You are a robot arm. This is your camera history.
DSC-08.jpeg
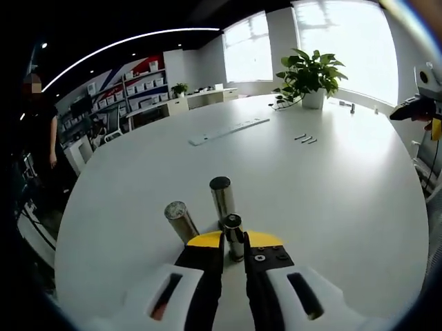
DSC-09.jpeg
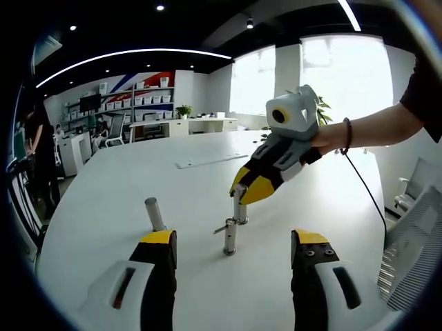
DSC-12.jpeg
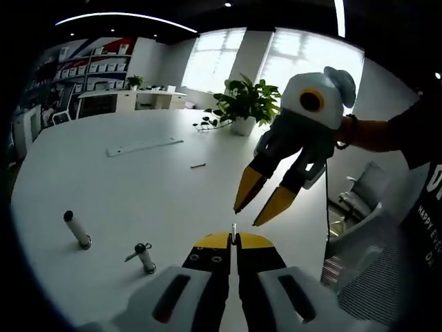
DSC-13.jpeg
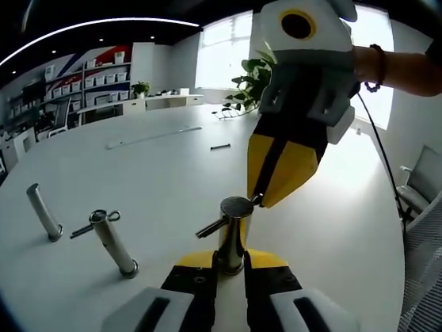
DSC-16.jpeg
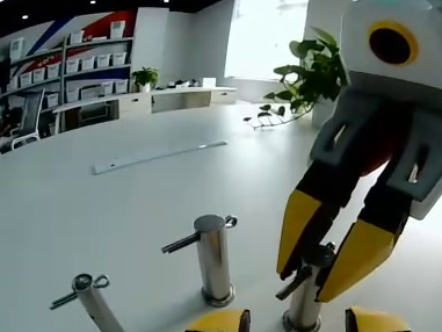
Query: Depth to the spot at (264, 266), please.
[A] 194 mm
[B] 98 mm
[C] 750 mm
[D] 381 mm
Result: A
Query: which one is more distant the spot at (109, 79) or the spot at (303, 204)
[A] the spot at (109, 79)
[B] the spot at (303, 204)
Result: A
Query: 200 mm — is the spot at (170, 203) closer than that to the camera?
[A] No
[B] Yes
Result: A
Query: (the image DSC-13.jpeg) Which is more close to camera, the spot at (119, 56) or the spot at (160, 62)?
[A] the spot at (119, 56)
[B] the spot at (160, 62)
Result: A
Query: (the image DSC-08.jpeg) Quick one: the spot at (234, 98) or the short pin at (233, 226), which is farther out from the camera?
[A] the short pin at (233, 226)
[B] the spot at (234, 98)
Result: B
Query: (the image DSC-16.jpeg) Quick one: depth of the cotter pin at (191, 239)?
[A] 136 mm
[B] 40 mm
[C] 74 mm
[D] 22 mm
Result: A
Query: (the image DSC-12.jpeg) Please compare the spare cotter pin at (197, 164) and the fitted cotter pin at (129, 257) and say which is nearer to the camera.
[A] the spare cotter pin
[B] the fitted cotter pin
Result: B
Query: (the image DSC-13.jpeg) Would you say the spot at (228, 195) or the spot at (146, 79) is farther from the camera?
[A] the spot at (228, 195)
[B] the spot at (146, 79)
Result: B
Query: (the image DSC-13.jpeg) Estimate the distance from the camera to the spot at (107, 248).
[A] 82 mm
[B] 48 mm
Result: A
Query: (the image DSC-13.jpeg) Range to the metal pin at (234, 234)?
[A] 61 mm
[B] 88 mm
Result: B
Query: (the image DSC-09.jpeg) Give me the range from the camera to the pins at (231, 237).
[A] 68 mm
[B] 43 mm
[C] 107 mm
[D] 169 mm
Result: D
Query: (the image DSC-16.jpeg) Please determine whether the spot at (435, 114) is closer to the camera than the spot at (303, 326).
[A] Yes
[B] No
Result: A
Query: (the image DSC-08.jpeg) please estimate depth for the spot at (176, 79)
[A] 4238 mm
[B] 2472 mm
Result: A
